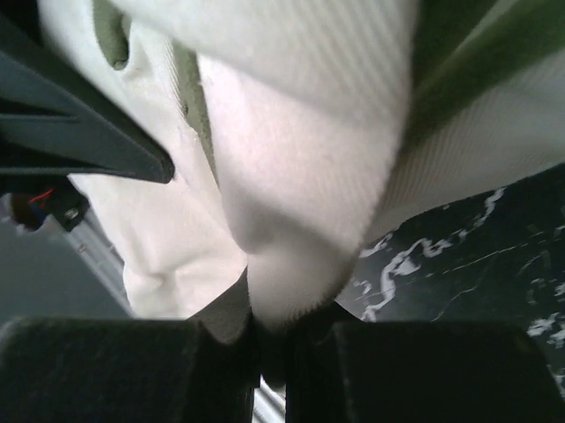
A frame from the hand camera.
How far back from the lens is pixel column 542, row 332? -> About 11.7 in.
Tell me if pixel column 112, row 253 is nearer to the camera than 30 in. (Y/N) -> Y.
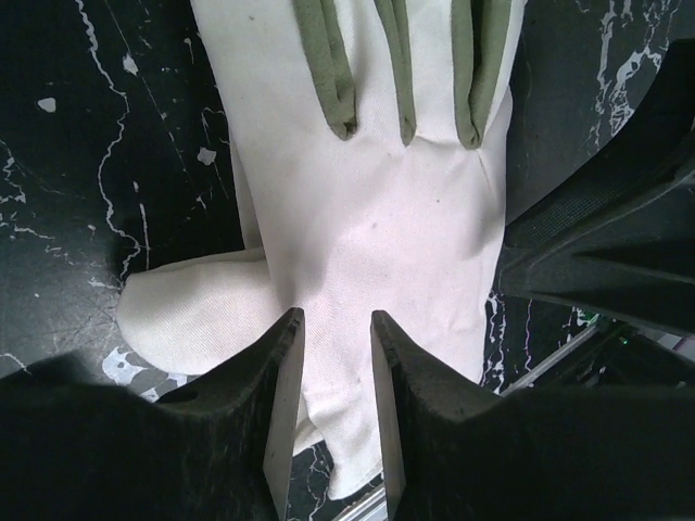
How far back from the lens is pixel column 604, row 294? -> About 7.2 in.
Tell me if pixel column 665, row 464 is nearer to the camera than 0.6 in. (Y/N) -> N.
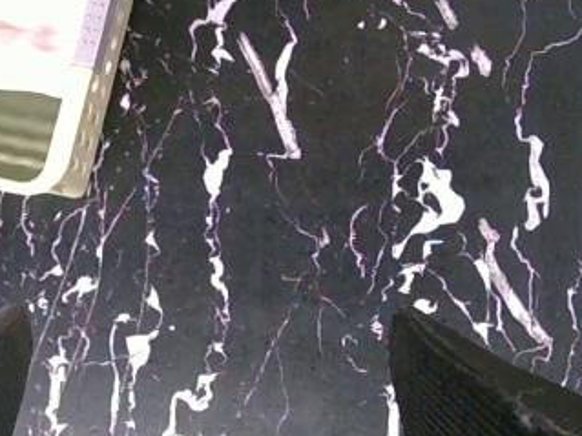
How far back from the lens is pixel column 188, row 334? -> About 15.8 in.
Tell me if pixel column 453, row 394 is nearer to the camera than 2.7 in. (Y/N) -> N.
